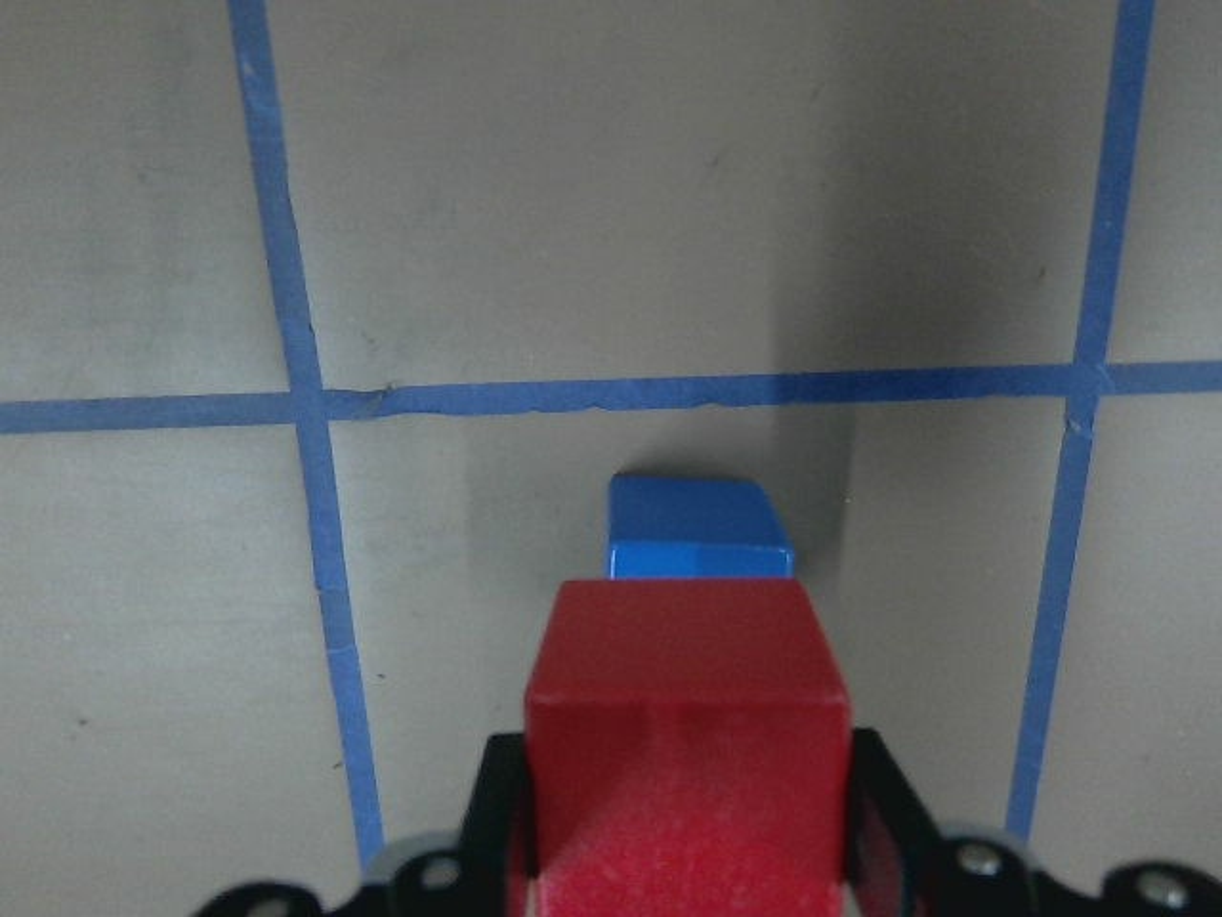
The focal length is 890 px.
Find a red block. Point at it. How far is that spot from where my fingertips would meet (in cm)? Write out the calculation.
Where the fingertips would meet: pixel (680, 778), depth ~ 16.0 cm
Red block: pixel (690, 725), depth ~ 13.9 cm
Ahead = object depth - fingertip depth = 13.9 - 16.0 = -2.1 cm
Right of the fingertips ~ 0.0 cm
Down from the fingertips ~ -1.6 cm
Distance = sqrt(ahead**2 + right**2 + down**2) = sqrt((-2.1)**2 + 0.0**2 + (-1.6)**2) = 2.6 cm
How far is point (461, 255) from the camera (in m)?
0.26
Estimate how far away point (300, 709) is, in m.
0.30
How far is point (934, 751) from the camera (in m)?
0.32
